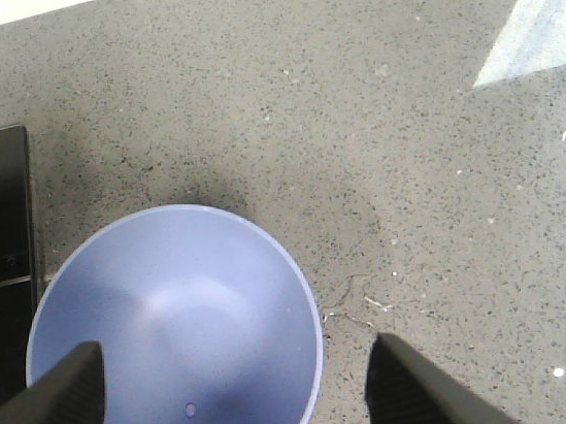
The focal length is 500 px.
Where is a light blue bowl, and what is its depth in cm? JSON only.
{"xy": [198, 306], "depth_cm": 32.0}
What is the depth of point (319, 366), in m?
0.246
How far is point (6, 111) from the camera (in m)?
0.402
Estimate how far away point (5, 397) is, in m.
0.321
